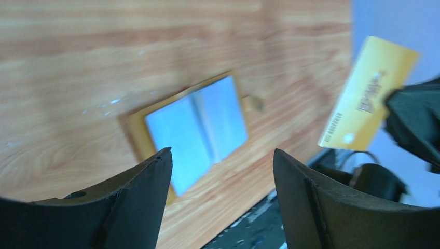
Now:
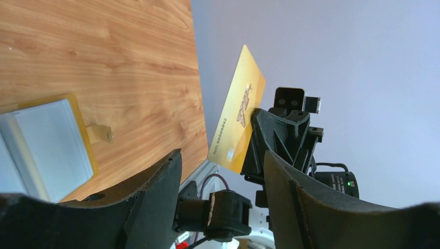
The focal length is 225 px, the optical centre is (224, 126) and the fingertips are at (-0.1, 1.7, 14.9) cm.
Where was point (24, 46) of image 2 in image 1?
[203, 36]
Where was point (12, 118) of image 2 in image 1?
[199, 95]
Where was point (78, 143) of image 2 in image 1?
[237, 112]
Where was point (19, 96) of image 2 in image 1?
[201, 77]
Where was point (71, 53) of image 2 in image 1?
[233, 33]
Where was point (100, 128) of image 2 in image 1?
[253, 99]
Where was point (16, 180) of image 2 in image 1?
[201, 141]
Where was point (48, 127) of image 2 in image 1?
[219, 100]
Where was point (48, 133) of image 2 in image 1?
[219, 105]
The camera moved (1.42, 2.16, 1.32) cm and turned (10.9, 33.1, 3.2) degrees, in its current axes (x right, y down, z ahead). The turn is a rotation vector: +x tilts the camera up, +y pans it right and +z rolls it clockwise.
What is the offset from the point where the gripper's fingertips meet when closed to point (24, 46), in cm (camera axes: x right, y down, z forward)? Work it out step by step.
Same point in image 1: (203, 36)
Lens distortion: small
Without the rotation = (203, 36) rotated by (-10.9, -33.1, -3.2) degrees = (47, 73)
Disparity in y = 73 - 46 = 27 px
Pixels from centre = 73 - 126 = -53 px
Depth = (focal length * move down - pixels from centre * move ahead) / disparity = (225 * 2.16 - (-53) * 1.32) / 27 = (486 - (-69.96)) / 27 = 555.96 / 27 = 20.6 cm
Right of the camera ~ -18.5 cm
Down from the camera ~ -7.4 cm
Offset = (right, down, depth) - fingertips = (-18.5, -7.4, 20.6) - (-0.1, 1.7, 14.9) = (-18.4, -9.1, 5.7) cm
Would closing now pinch that exact spot? no
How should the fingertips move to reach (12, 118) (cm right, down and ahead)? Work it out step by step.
Same point in image 1: (199, 95)
Lens distortion: small, but the point shifts too little to triangulate reliably
Depth by eye ~ 18.7 cm
Right of the camera ~ -17.8 cm
Down from the camera ~ -0.7 cm
Offset = (right, down, depth) - fingertips = (-17.8, -0.7, 18.7) - (-0.1, 1.7, 14.9) = (-17.7, -2.4, 3.8) cm
Would closing now pinch that exact spot? no
